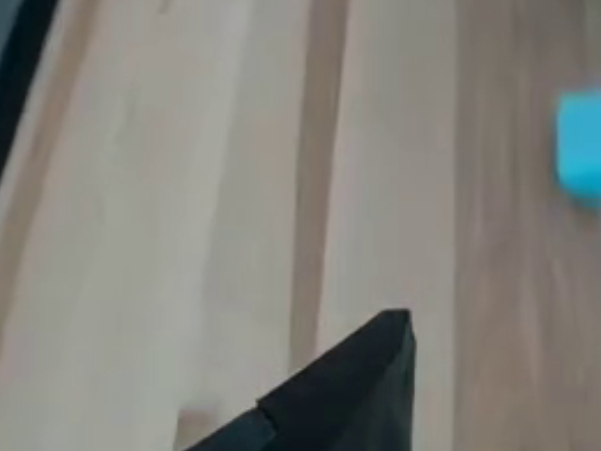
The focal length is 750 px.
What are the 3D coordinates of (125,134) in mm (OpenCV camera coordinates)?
(-64, -35, 310)

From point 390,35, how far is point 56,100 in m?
0.143

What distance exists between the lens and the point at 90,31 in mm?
348

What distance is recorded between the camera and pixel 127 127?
312 millimetres

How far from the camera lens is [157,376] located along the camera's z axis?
9.97 inches

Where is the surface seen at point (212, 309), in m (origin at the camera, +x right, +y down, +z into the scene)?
(-0.026, 0.027, 0.256)

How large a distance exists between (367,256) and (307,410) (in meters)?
0.164

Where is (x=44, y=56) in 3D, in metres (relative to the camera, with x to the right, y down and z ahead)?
(-0.105, -0.073, 0.352)

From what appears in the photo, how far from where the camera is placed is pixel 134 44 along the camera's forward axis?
333 mm

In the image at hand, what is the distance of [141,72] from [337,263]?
13.1 centimetres

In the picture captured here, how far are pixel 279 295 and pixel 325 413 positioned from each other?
17.1 cm

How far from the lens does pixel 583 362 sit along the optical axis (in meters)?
0.195

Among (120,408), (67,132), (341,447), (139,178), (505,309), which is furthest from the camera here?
(67,132)

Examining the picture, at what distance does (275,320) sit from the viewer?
0.244m

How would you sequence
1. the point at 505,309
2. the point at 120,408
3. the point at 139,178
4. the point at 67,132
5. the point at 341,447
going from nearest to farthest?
the point at 341,447
the point at 505,309
the point at 120,408
the point at 139,178
the point at 67,132

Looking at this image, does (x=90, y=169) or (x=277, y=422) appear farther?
(x=90, y=169)

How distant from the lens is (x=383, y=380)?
8.5 cm

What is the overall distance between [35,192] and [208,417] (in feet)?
0.414

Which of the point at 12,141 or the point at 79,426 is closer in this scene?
the point at 79,426

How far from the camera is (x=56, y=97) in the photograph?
33.6 cm

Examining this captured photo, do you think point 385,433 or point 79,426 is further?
point 79,426

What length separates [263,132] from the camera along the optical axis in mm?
282

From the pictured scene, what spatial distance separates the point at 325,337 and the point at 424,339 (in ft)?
0.104
